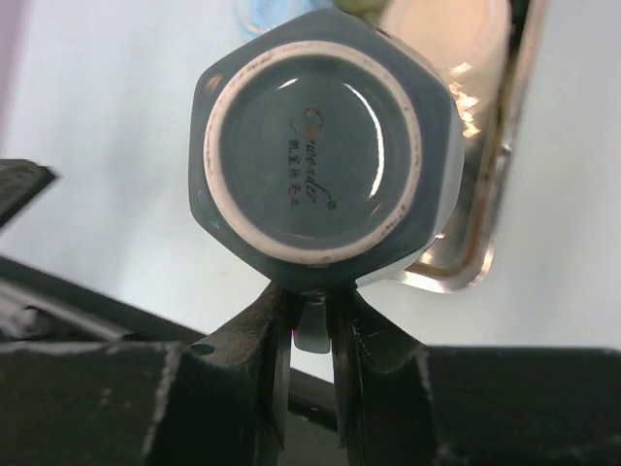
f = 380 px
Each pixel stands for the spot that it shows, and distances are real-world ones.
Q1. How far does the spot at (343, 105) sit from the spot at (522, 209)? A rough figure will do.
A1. 11 inches

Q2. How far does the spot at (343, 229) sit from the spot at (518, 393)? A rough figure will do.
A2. 2 inches

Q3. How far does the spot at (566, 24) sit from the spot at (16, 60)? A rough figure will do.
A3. 27 inches

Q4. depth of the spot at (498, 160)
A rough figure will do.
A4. 12 inches

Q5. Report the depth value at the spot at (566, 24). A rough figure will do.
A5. 12 inches

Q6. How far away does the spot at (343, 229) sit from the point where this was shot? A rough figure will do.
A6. 3 inches

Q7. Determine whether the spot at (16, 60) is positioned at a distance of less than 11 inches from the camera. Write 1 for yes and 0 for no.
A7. 0

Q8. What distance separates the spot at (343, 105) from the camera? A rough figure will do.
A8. 3 inches

